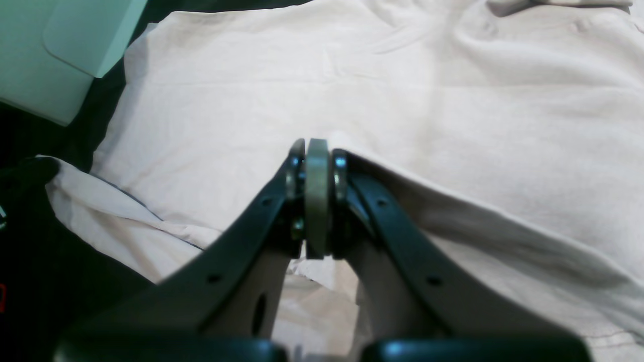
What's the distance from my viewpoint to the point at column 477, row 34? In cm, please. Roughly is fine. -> That's 23 cm.
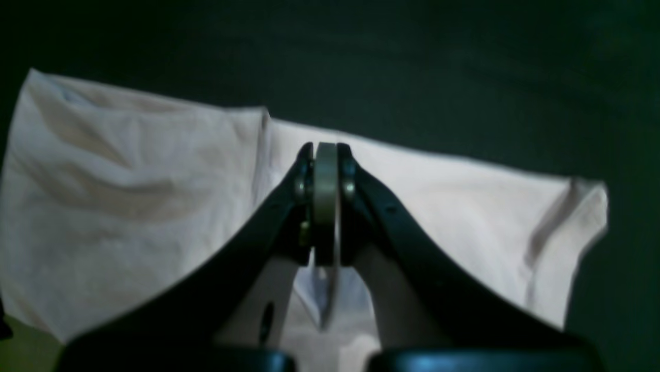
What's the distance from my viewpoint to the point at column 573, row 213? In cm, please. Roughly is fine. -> That's 22 cm.
